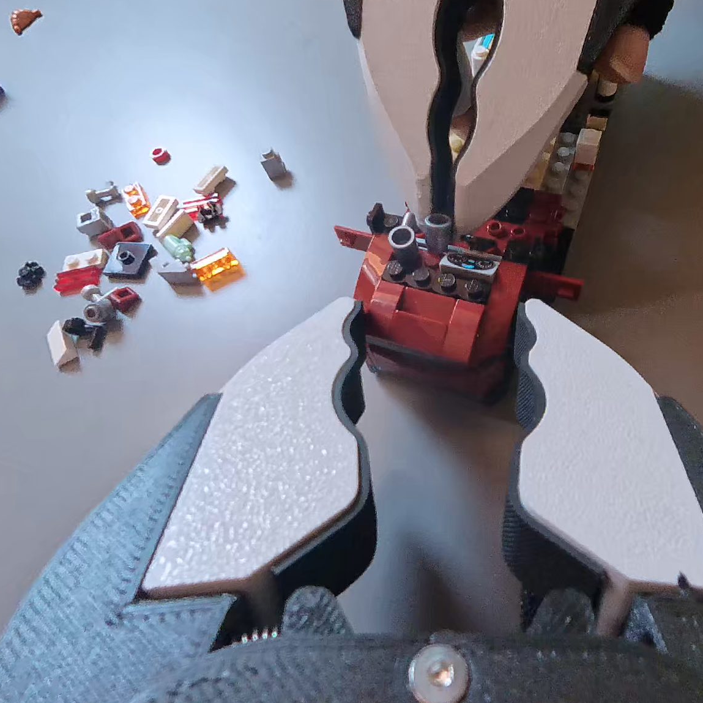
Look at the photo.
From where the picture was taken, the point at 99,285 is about 23 cm away.
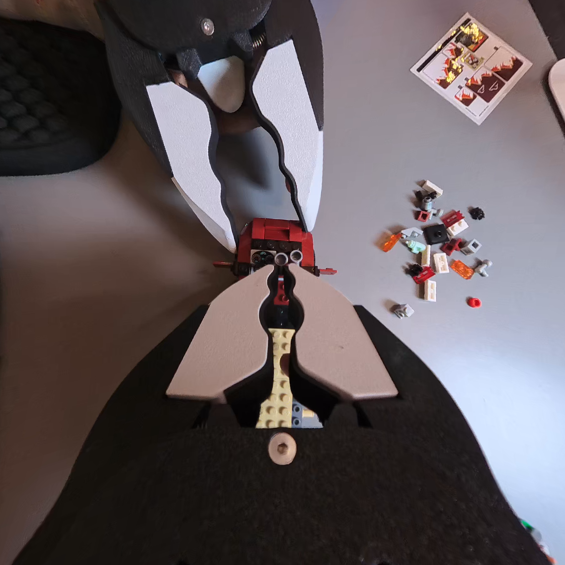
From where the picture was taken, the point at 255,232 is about 15 cm away.
